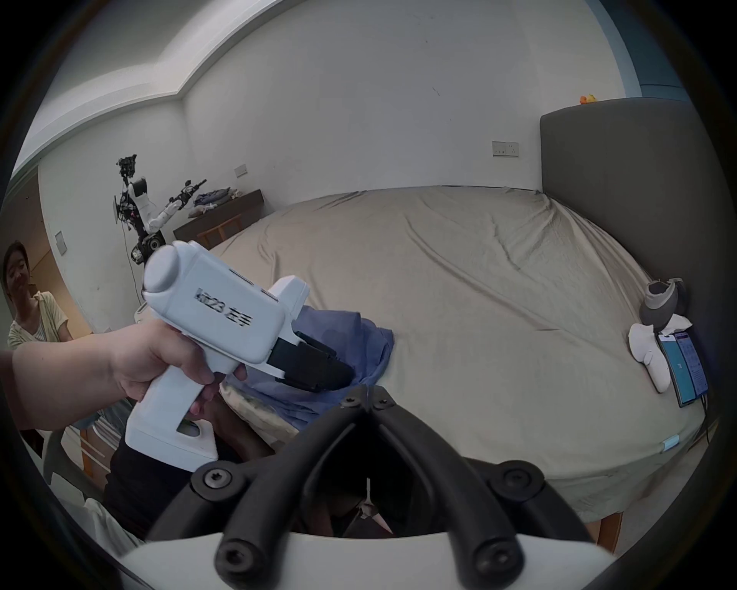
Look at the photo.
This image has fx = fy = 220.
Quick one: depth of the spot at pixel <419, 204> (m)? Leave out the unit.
0.919
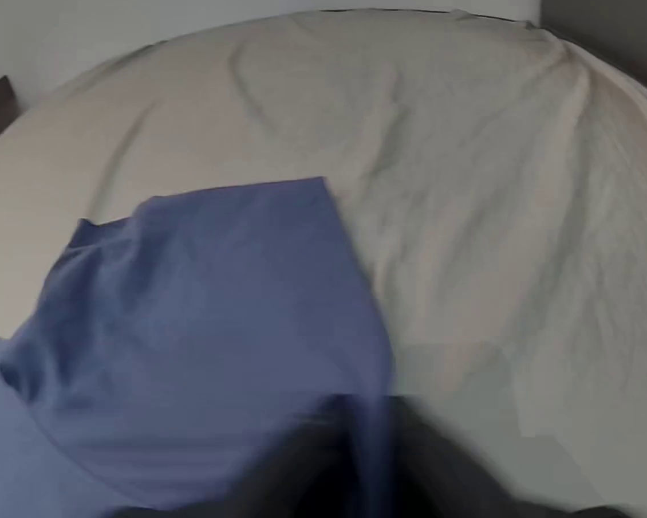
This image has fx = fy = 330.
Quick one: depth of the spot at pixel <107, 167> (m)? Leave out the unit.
0.274
